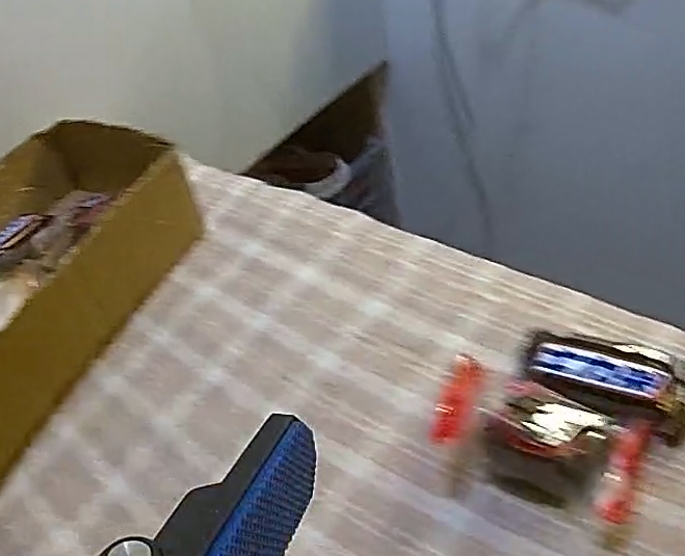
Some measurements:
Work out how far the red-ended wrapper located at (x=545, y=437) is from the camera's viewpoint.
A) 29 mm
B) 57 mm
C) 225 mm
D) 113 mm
C
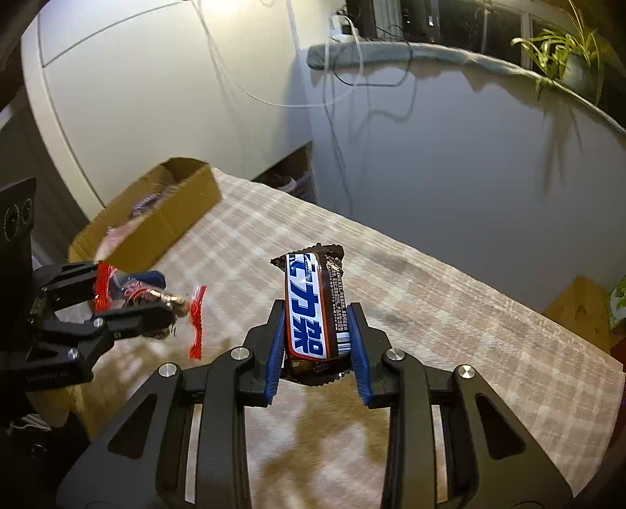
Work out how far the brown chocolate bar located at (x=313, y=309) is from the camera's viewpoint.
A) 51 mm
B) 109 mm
B
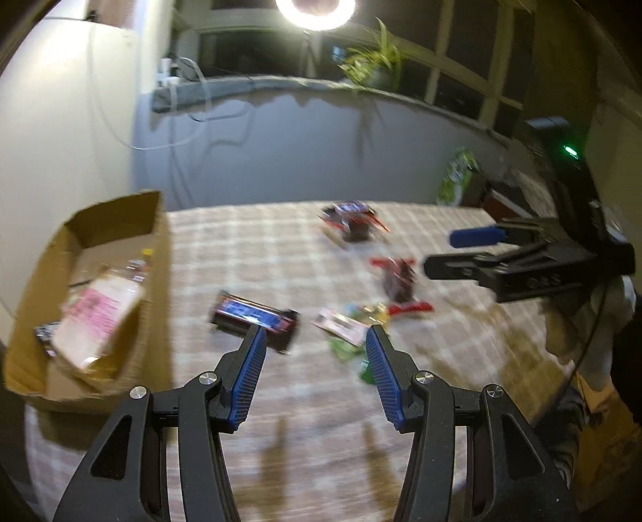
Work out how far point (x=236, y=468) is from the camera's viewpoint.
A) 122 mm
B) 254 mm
A
